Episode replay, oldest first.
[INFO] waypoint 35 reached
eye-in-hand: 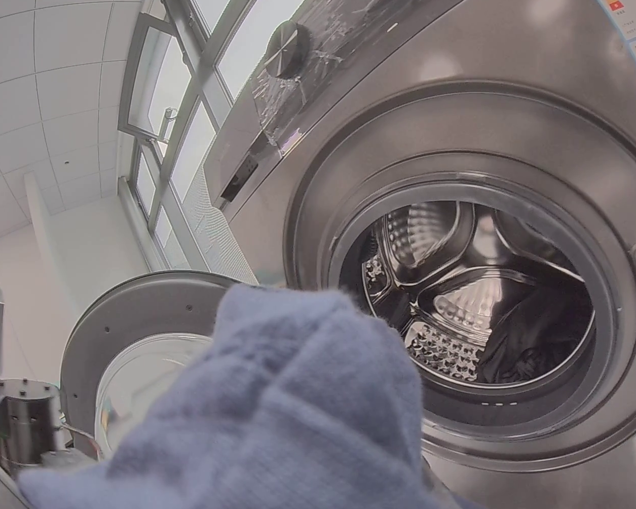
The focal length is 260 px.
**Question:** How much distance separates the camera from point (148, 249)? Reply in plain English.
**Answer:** That's 312.5 centimeters.

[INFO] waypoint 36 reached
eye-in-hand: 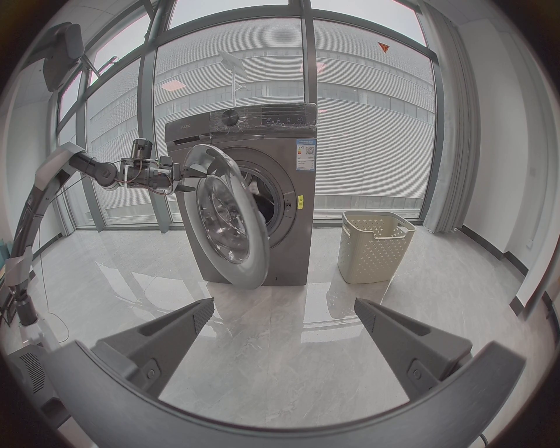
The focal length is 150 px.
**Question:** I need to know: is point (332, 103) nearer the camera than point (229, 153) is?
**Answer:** Nope

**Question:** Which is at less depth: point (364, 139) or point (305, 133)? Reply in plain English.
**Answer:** The closer one is point (305, 133).

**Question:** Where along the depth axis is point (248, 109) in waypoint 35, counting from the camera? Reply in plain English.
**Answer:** Roughly 29.9 centimeters.

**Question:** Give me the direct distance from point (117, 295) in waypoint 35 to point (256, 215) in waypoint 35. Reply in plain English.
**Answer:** I'd say 22.4 centimeters.

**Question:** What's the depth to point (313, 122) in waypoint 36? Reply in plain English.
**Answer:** Roughly 43.9 centimeters.

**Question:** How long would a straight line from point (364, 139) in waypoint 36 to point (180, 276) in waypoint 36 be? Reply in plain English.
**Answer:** I'd say 172.9 centimeters.

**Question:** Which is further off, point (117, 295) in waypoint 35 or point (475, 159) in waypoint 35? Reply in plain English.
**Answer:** Looks like point (117, 295) in waypoint 35.

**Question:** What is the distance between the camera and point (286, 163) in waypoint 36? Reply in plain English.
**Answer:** 51.2 centimeters.

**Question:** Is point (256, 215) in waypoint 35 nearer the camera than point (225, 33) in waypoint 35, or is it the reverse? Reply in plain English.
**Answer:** Closer: point (256, 215) in waypoint 35

